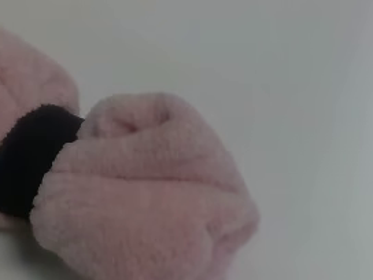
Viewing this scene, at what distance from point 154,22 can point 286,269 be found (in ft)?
0.61

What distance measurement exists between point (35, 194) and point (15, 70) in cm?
6.1

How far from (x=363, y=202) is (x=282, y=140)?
0.06 m

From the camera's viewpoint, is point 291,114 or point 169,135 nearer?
point 169,135

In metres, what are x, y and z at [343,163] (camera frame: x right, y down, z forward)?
(0.082, 0.012, 0.426)

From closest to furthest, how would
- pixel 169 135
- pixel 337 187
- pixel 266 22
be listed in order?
pixel 169 135, pixel 337 187, pixel 266 22

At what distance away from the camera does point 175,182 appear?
337mm

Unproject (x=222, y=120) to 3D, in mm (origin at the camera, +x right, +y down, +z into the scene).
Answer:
(20, -11, 449)

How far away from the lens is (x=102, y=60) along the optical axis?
1.580ft

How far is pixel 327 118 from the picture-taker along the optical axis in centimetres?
44.6

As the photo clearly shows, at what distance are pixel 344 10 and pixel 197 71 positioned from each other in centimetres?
10.1

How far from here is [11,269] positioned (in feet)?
1.30

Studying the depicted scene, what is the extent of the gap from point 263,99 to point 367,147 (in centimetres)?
6.5

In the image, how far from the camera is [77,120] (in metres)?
0.38

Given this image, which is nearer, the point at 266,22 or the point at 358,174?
the point at 358,174

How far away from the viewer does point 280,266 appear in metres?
0.39

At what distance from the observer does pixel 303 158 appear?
0.43 m

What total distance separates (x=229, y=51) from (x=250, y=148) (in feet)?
0.24

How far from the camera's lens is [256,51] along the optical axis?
0.48m

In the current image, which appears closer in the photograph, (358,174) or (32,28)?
(358,174)

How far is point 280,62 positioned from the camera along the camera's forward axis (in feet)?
1.56

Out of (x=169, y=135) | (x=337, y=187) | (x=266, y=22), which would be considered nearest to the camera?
(x=169, y=135)

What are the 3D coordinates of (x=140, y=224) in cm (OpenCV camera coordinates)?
(-1.8, 3.3, 32.7)
